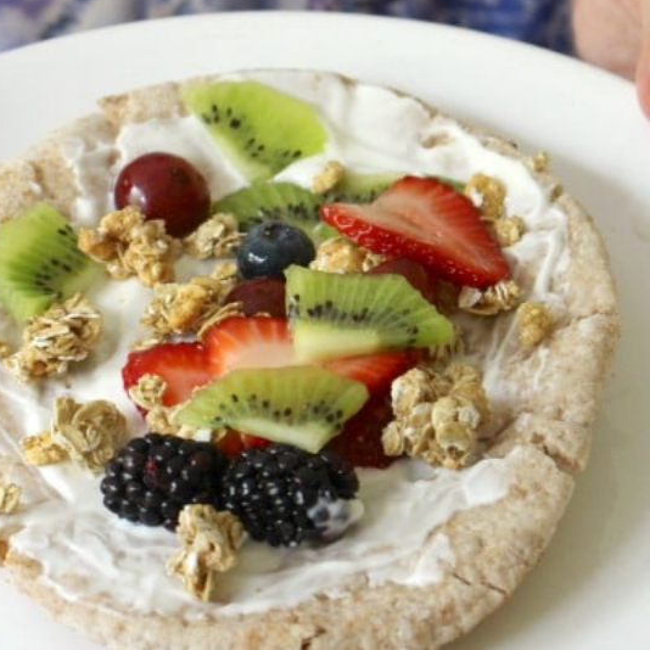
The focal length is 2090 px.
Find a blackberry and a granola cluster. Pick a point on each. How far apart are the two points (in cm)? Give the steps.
Blackberry: at (290, 494), depth ≈ 41.2 cm
Granola cluster: at (437, 415), depth ≈ 43.3 cm
Offset in the image plane ≈ 3.3 cm
Depth offset = 43.3 − 41.2 = 2.1 cm
Distance = √(offset in the image plane² + depth offset²) = √(3.3² + 2.1²) = 3.9 cm
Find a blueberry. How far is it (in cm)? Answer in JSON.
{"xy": [273, 250], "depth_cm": 47.8}
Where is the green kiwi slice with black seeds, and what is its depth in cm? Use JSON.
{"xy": [276, 404], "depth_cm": 42.9}
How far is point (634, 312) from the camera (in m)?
0.490
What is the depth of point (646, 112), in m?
0.531
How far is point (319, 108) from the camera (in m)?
0.537
